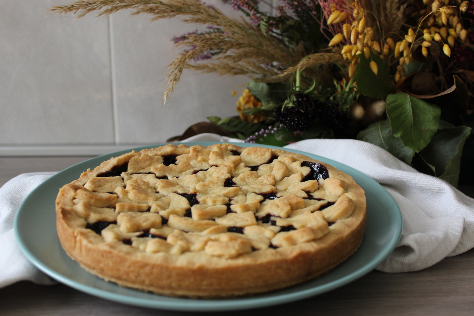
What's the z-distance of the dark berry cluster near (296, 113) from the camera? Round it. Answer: 61cm
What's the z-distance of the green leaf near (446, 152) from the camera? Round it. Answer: 56cm
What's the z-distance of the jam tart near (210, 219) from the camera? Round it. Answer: 44cm
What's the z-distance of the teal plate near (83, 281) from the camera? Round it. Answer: 39cm
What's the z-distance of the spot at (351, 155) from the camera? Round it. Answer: 57cm
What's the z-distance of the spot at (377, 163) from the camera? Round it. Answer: 54cm
